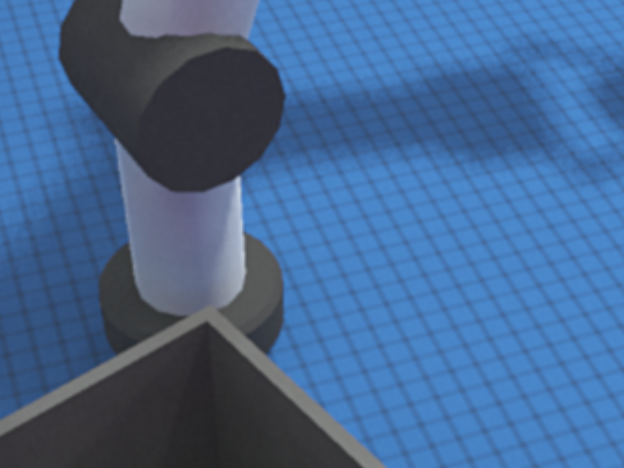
> From this vantage point, how far off is point (119, 322)? Roughly is fine. Answer in a sentence.
Looking through the camera, point (119, 322) is about 0.71 m away.
> From this vantage point, how far off is point (138, 207)? Roughly is fine. Answer in a sentence.
Looking through the camera, point (138, 207) is about 0.67 m away.
> From this vantage point, how far off is point (55, 329)? Roughly is fine. Answer in a sentence.
Looking through the camera, point (55, 329) is about 0.75 m away.
> From this vantage point, how far off is point (119, 386)? Roughly is fine. Answer in a sentence.
Looking through the camera, point (119, 386) is about 0.57 m away.
